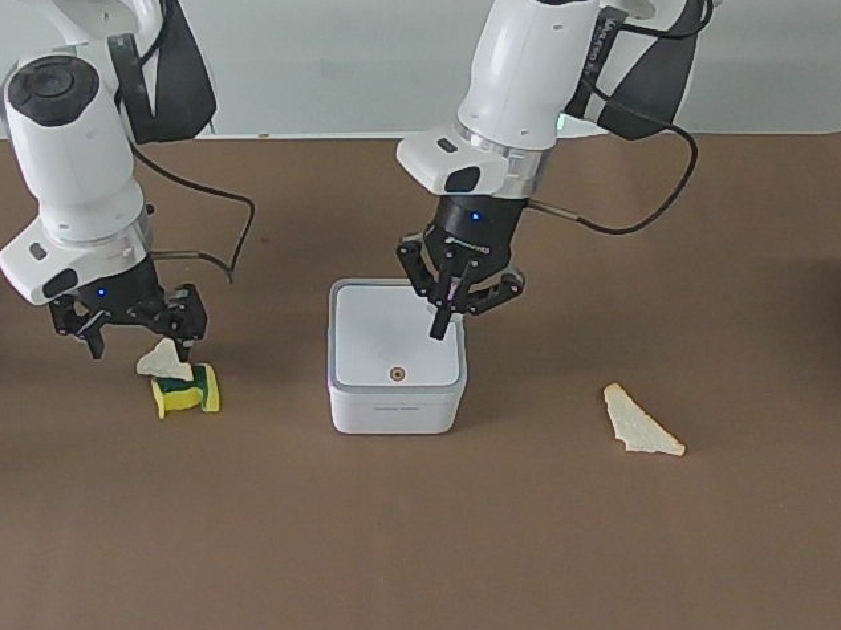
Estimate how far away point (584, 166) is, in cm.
121.5
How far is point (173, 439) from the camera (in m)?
0.946
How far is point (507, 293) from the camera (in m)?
0.766
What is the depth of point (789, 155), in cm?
123.4
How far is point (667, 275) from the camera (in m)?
1.097
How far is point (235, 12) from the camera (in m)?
1.781
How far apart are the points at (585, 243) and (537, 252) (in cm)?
7.1
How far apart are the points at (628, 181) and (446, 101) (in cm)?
57.9
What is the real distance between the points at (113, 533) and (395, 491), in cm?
31.1
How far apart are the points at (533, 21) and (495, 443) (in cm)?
51.1
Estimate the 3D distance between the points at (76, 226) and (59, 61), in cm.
13.2
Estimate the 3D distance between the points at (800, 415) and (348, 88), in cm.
130.8
